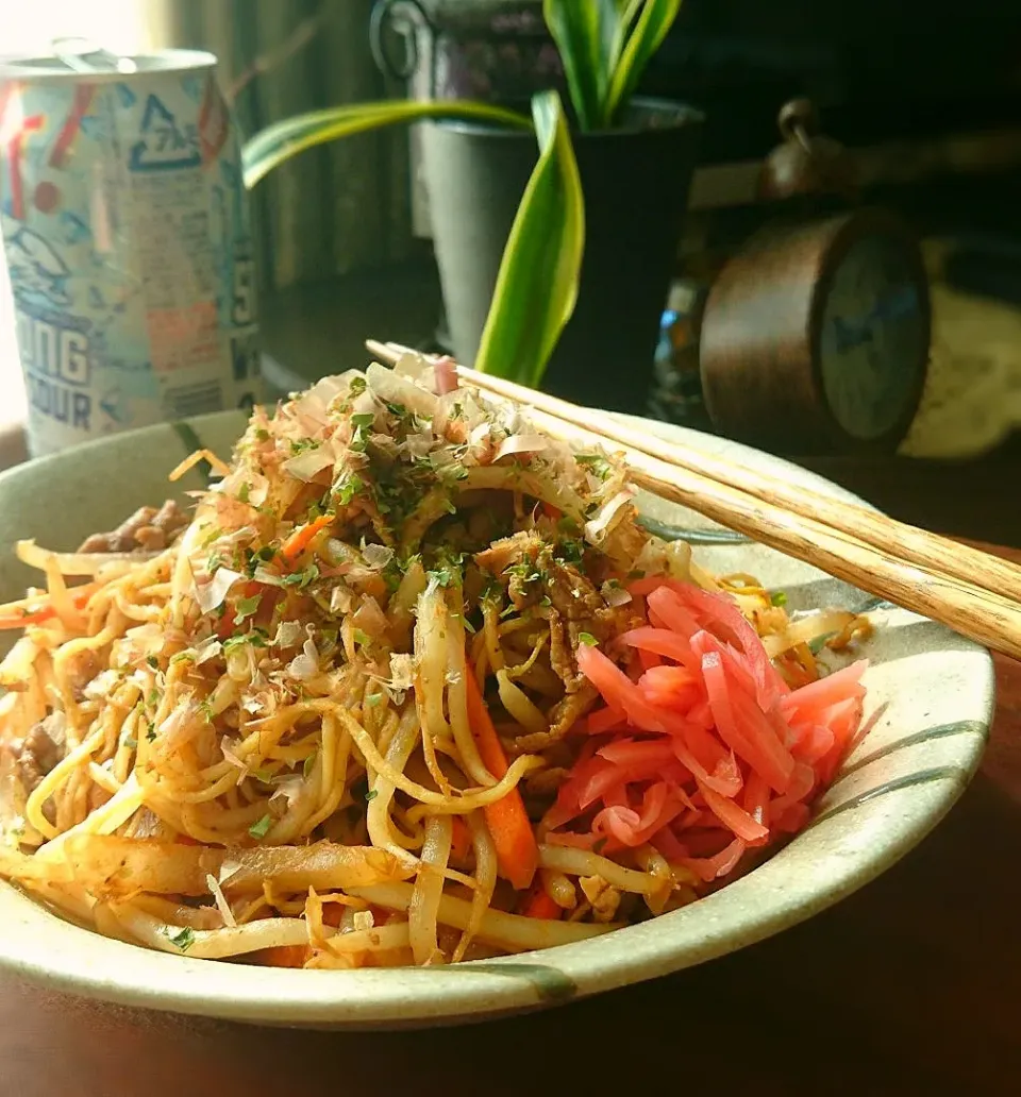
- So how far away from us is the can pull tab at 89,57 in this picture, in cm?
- 52.7 cm
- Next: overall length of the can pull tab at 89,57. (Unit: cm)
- 2.5 cm
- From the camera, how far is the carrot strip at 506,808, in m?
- 0.391 m
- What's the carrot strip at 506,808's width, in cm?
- 0.8 cm
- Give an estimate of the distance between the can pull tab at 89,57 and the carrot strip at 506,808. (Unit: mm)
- 272 mm
